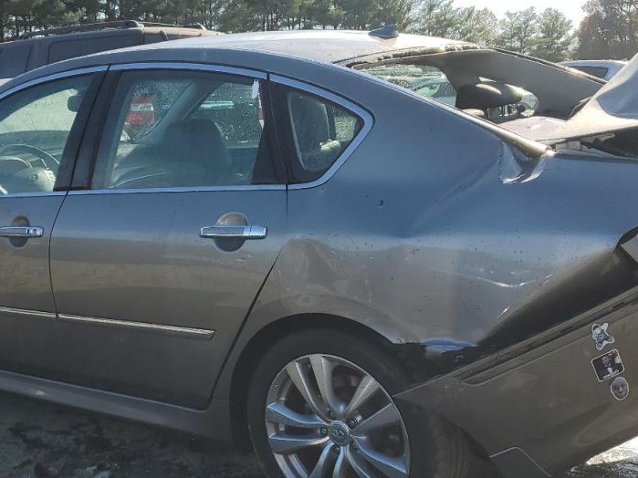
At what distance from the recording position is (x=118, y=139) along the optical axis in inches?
153

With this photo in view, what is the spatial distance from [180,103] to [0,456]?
6.07 ft

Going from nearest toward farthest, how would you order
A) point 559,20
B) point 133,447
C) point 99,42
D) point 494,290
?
point 494,290, point 133,447, point 99,42, point 559,20

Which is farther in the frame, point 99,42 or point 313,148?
point 99,42

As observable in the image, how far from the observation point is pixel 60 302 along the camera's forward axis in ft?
12.8

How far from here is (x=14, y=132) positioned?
4354mm

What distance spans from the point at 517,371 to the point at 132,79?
6.74 feet

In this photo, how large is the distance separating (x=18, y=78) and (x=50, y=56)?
743 cm

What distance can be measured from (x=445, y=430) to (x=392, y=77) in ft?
4.47

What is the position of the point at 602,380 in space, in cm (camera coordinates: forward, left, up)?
(287, -87, -44)

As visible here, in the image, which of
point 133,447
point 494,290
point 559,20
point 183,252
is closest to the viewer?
point 494,290

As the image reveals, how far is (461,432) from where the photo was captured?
3117 mm

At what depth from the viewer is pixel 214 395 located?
3554 mm

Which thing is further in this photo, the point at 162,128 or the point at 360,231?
the point at 162,128

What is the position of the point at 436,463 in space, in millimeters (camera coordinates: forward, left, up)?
(3068, -391, -747)

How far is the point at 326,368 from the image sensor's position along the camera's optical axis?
3246 mm

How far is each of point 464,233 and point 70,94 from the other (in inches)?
79.5

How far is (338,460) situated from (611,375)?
997 millimetres

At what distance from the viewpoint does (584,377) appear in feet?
9.37

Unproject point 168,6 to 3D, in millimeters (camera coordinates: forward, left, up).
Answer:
(53261, 8525, 13058)

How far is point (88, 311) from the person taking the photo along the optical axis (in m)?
3.82

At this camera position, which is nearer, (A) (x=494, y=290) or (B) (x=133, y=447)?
(A) (x=494, y=290)

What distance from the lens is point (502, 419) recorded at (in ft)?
9.58
